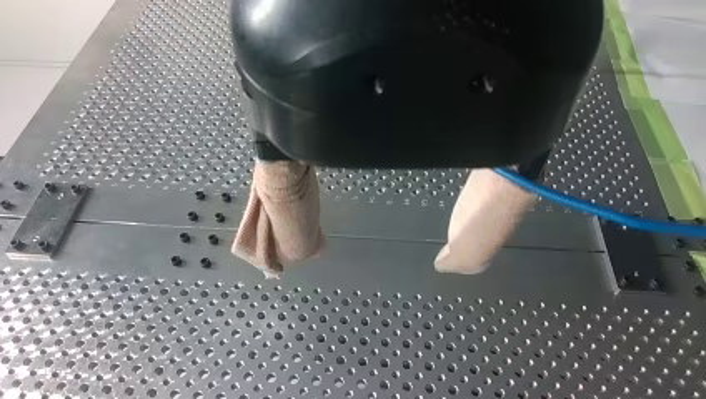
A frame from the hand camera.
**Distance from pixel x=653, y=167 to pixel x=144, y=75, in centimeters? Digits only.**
69.5

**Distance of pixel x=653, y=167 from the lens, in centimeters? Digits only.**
62.2

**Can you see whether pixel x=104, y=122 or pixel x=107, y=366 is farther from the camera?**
pixel x=104, y=122

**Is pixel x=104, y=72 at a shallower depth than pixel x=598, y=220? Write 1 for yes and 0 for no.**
0

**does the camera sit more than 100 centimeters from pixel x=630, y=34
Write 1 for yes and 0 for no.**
0

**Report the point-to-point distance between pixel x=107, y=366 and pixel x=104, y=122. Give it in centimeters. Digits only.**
35.2

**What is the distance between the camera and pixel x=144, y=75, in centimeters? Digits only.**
73.3

